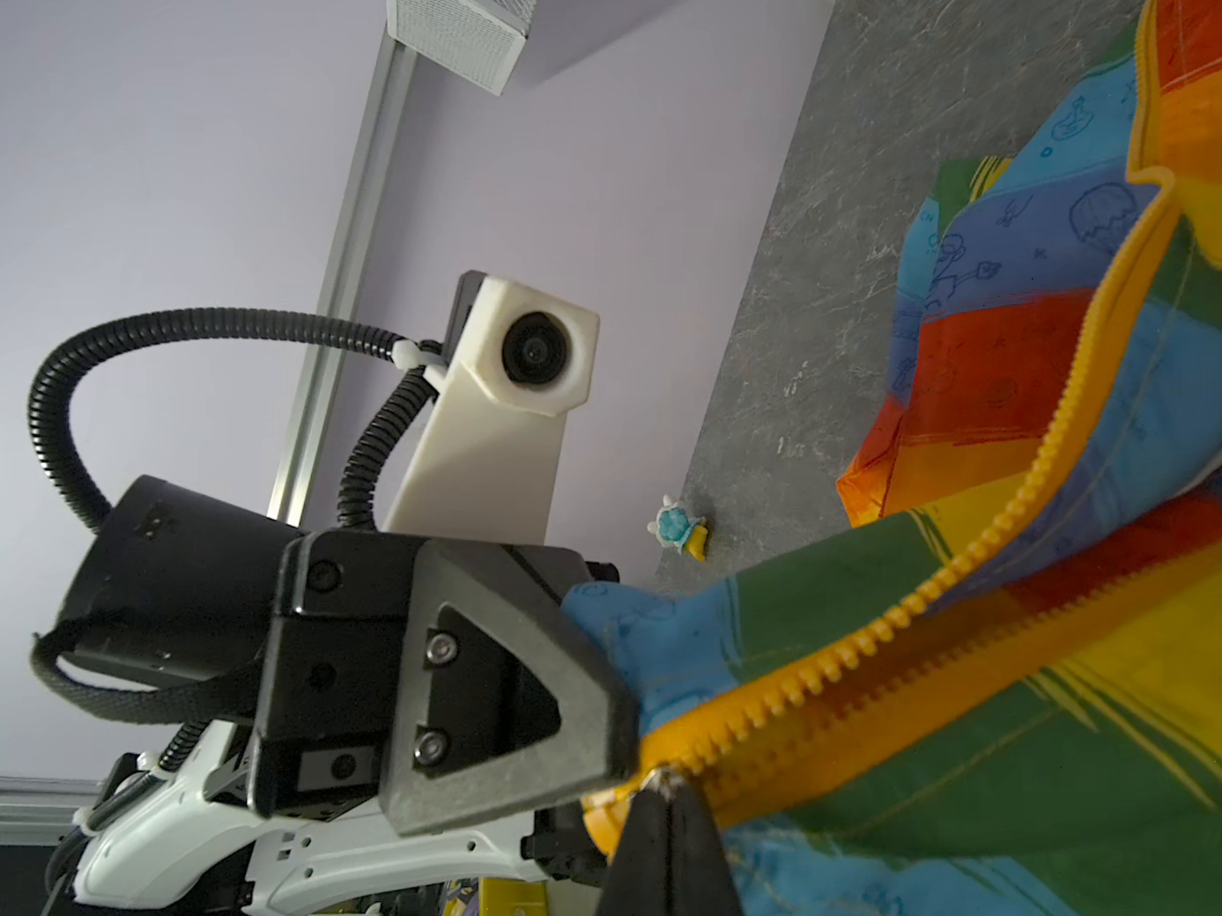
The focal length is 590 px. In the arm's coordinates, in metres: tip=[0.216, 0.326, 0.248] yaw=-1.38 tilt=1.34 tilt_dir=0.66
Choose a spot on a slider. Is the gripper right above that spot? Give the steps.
Slider: at (660, 779)
Spot straight below the gripper: (740, 827)
Error right in the picture ~ 0.007 m (measured parallel to the ground, though from here the point appears left of the landing spot)
Error up in the picture ~ 0.005 m
Picture right, in the arm's axes = (cos(yaw), sin(yaw)) = (cos(-1.38), sin(-1.38)) = (0.190, -0.982)
Picture up, in the arm's axes = (-sin(yaw), cos(yaw)) = (0.982, 0.190)
Move = error right * picture right + error up * picture up = 0.007 * (0.190, -0.982) + 0.005 * (0.982, 0.190) = (0.006, -0.006) m
Goal = tip + move = (0.216, 0.326) + (0.006, -0.006) = (0.222, 0.320) m
Distance to move = sqrt(0.006**2 + (-0.006)**2) = 0.008 m
Lined up (within 0.02 m)? 0.008 < 0.02, so yes
